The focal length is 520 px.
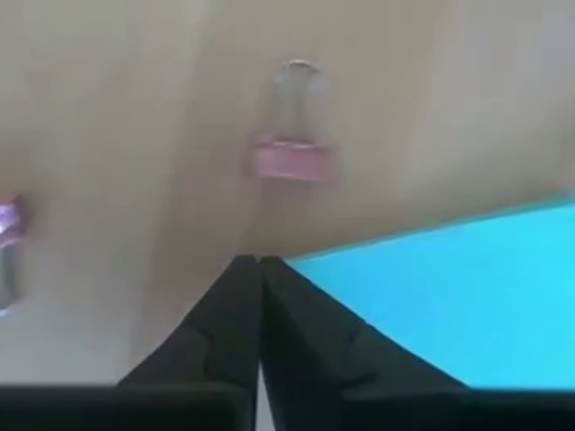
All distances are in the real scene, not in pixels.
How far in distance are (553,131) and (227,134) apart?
0.218 feet

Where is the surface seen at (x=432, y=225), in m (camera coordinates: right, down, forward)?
(0.029, 0.002, 0.111)

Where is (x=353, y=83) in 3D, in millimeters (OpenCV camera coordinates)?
(12, -25, 101)

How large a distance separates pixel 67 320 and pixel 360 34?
7.8 cm

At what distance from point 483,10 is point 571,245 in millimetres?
51

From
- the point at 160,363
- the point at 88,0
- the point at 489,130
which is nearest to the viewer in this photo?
the point at 160,363

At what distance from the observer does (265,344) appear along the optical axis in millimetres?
93

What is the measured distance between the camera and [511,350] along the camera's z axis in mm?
120

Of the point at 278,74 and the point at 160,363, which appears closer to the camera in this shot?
the point at 160,363

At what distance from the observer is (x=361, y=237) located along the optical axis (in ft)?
0.353

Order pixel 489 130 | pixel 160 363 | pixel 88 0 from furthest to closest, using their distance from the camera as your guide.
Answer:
pixel 489 130 → pixel 88 0 → pixel 160 363

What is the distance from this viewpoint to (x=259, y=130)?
98 millimetres

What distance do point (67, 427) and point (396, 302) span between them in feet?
0.289

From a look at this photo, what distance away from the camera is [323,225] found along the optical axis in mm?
105

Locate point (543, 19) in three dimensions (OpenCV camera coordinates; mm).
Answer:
(49, -38, 108)

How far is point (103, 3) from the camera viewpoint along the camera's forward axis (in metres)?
0.087

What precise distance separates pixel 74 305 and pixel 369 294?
0.195ft

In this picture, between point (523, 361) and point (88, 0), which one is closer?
point (88, 0)

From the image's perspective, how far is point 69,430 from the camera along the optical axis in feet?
0.104

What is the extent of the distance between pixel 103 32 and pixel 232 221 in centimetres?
4.2

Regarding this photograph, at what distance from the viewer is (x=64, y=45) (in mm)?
87

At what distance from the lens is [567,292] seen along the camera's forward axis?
0.119 meters

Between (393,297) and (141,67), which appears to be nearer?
(141,67)
